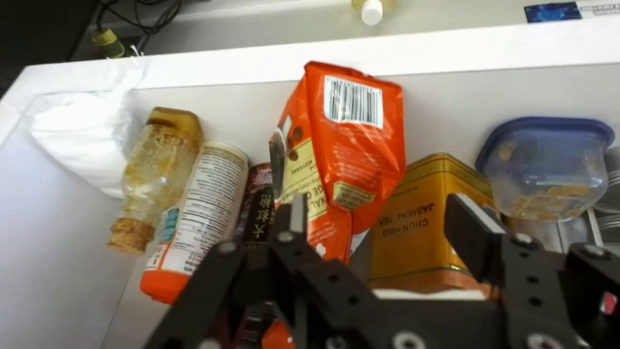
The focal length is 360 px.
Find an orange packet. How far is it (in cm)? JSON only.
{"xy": [336, 142], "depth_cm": 20.9}
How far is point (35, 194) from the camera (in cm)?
30.4
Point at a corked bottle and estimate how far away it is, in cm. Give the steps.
Position in the image: (158, 170)
Edges: (126, 253), (181, 110)
Apparent size = √((181 − 126)² + (253 − 110)²) = 153 px
Actual size ≈ 12.1 cm
Depth = focal length × actual size / apparent size = 360 × 12.1 / 153 = 28.5 cm
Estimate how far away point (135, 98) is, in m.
0.29
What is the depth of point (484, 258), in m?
0.13
